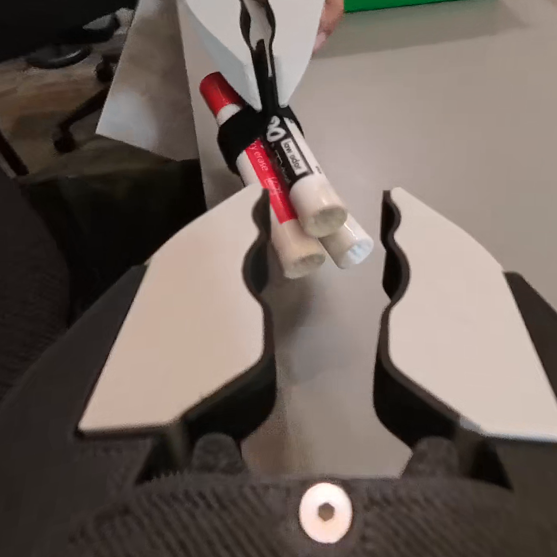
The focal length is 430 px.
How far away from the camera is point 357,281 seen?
0.250m

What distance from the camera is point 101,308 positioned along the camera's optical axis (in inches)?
3.52

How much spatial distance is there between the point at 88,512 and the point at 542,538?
0.054 meters

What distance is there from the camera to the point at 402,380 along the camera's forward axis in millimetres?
72

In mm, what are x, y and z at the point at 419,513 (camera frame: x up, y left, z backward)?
(-27, -17, -54)

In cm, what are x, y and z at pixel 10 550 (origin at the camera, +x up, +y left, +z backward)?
(-3.0, 3.0, -6.0)

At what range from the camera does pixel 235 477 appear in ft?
0.205

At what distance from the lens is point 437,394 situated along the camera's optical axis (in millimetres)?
69

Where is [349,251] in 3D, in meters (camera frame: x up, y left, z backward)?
(0.013, -0.030, -0.171)

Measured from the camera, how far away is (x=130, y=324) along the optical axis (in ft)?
0.281

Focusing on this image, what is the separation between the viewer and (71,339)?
3.31 inches

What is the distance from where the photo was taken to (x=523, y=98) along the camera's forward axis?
1.102ft

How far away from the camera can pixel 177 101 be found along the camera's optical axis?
92.8 centimetres
